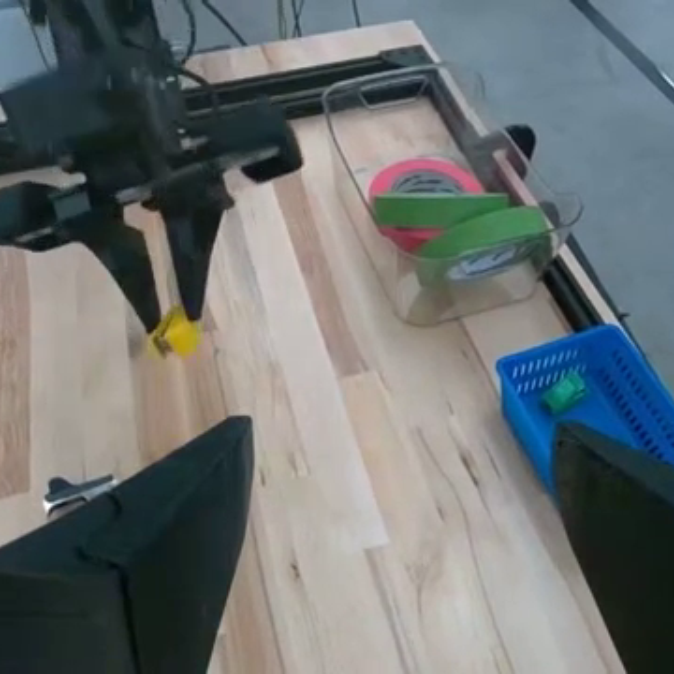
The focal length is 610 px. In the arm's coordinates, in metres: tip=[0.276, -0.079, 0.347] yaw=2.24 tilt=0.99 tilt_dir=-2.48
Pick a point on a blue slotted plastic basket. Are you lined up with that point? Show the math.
Blue slotted plastic basket: at (628, 409)
Spot straight below the gripper: below the image
Error right in the image ≈ 0.223 m
Error up in the image ≈ 0.200 m
Image right, in the arm's axes = (cos(yaw), sin(yaw)) = (cos(2.24), sin(2.24)) = (-0.620, 0.784)
Image up, in the arm's axes = (-sin(yaw), cos(yaw)) = (-0.784, -0.620)
Move = error right × image right + error up × image up = 0.223 × (-0.620, 0.784) + 0.200 × (-0.784, -0.620) = (-0.295, 0.051) m
New position = tip + move = (0.276, -0.079) + (-0.295, 0.051) = (-0.019, -0.028) m
Length of the move = √((-0.295)² + 0.051²) = 0.299 m
Lined up (within 0.02 m)? 0.299 ≥ 0.02, so no
